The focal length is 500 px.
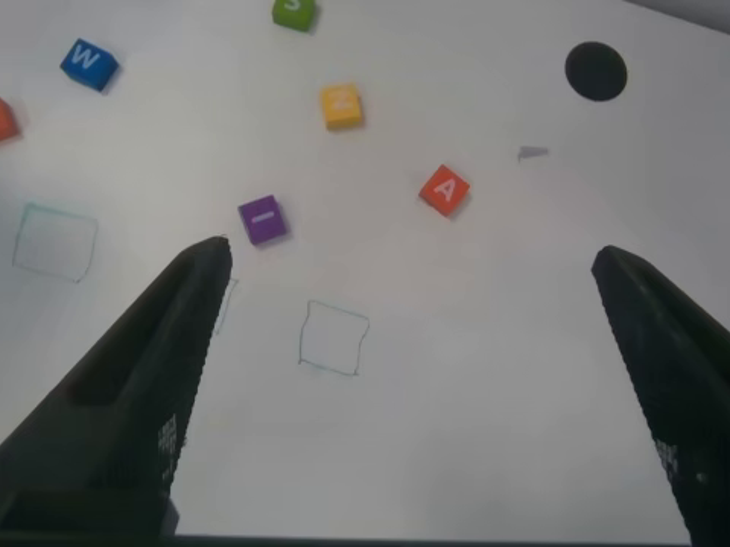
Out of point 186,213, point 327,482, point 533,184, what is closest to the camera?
point 327,482

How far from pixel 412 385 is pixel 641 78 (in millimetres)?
351

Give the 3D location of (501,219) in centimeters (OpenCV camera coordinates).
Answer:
(11.6, -4.6, 41.8)

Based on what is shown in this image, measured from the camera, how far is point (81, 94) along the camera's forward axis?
16.06 inches

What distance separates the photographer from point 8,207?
15.29 inches

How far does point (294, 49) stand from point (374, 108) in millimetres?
87

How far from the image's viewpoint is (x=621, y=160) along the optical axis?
436 millimetres

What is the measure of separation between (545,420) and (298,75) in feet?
1.16

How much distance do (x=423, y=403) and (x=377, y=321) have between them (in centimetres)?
7.4

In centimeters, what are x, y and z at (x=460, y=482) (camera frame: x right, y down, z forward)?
(7.4, 16.2, 37.9)

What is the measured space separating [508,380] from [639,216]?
0.19 m

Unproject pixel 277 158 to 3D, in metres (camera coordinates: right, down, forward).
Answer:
(-0.072, -0.095, 0.411)

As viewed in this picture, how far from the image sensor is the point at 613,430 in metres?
0.40

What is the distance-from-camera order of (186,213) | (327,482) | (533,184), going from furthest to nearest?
(533,184) → (186,213) → (327,482)

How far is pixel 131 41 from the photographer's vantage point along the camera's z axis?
418 mm

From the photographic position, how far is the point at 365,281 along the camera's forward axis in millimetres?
400

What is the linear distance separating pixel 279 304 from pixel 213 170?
0.12m

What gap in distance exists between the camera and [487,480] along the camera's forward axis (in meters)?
0.38

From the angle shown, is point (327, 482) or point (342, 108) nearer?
point (327, 482)

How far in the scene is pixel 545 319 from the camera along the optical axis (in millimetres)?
406

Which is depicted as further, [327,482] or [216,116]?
[216,116]

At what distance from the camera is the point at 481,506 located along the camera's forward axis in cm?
37.7

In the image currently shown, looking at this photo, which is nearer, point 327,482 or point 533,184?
point 327,482
